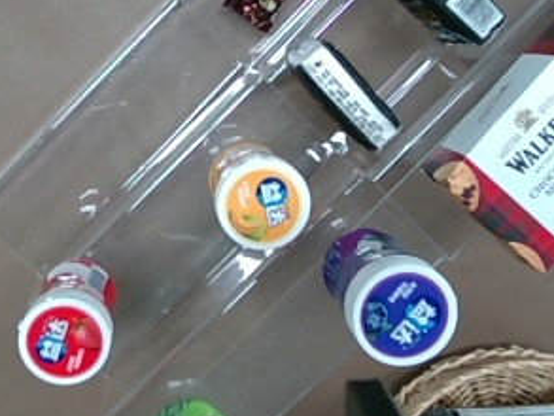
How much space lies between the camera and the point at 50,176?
1.849ft

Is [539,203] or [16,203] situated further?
[16,203]

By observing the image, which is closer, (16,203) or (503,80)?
(503,80)

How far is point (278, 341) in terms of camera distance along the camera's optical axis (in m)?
0.60

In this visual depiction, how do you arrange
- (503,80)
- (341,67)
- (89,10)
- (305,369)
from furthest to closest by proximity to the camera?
(305,369) → (89,10) → (503,80) → (341,67)

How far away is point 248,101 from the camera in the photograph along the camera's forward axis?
565 mm

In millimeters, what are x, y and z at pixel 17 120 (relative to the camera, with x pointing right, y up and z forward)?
(-198, 66, 554)

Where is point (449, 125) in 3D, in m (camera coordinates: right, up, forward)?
(0.127, 0.062, 0.572)

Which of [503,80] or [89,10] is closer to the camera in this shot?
[503,80]

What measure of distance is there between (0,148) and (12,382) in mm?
188

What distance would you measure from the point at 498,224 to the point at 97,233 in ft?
0.97

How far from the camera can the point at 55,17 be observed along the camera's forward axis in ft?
1.78

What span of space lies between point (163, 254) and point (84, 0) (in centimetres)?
20.5

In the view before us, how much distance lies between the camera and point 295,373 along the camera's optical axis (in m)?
0.61

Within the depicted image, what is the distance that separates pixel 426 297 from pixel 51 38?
337 millimetres

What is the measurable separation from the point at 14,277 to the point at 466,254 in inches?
14.10

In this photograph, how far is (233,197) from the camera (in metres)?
0.39

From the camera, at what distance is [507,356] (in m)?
0.61

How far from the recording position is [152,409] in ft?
1.94

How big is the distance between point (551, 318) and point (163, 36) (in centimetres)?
38.4

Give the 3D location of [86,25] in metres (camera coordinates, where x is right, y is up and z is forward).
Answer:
(-0.144, 0.138, 0.548)

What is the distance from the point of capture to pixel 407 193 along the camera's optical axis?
592 millimetres

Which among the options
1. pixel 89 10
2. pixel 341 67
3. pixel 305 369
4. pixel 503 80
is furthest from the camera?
pixel 305 369
